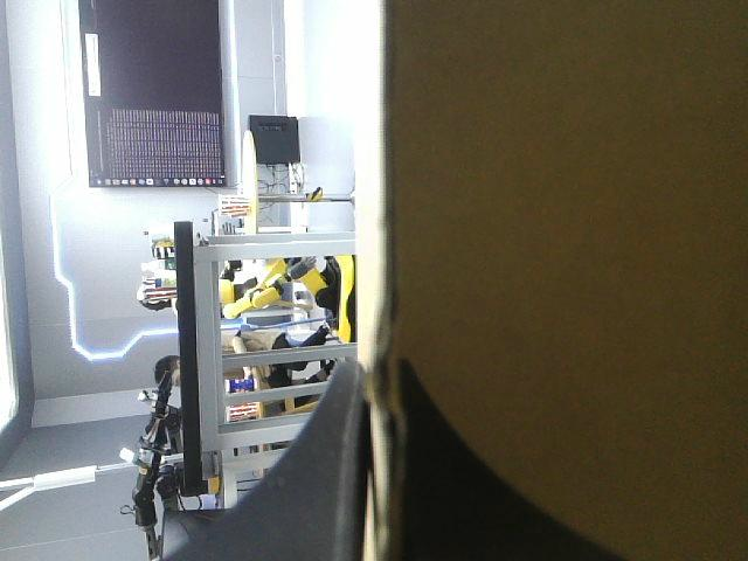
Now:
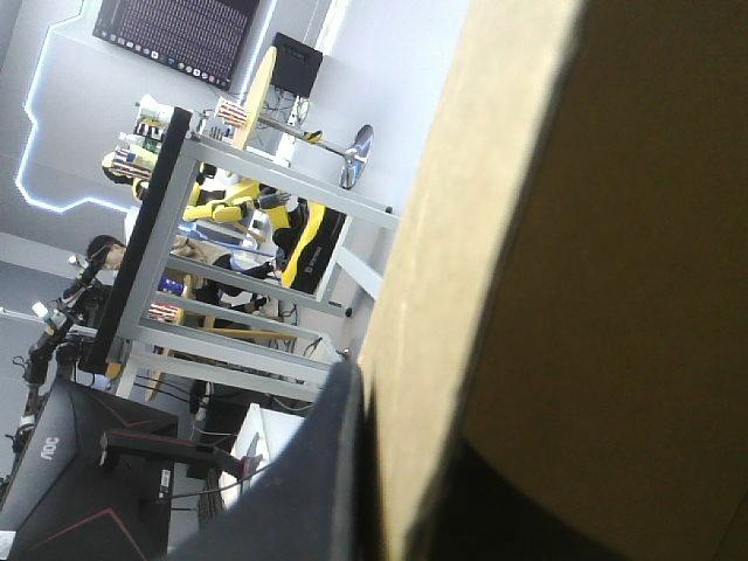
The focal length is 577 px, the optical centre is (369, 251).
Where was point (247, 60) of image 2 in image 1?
[232, 151]
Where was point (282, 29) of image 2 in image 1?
[252, 111]
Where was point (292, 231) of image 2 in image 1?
[331, 289]
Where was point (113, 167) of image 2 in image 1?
[147, 297]
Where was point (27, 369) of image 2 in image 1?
[137, 515]
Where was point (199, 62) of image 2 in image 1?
[191, 171]
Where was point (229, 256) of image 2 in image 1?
[284, 335]
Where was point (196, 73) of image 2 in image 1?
[192, 182]
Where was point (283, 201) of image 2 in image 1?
[311, 265]
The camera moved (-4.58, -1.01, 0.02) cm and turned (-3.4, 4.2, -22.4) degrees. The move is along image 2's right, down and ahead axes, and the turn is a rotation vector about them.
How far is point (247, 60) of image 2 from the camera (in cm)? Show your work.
Match in image 1: (232, 151)
Lens distortion: small
With the camera's turn undone = (232, 151) rotated by (3.4, -4.2, 22.4) degrees = (242, 59)
Parallax in x = 242 - 247 = -5 px, too small to triangulate
Estimated depth ≈ 589.7 cm
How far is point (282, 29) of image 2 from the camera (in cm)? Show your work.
Match in image 1: (252, 111)
Lens distortion: small
With the camera's turn undone = (252, 111) rotated by (3.4, -4.2, 22.4) degrees = (277, 29)
Parallax in x = 277 - 282 = -5 px, too small to triangulate
Estimated depth ≈ 589.4 cm
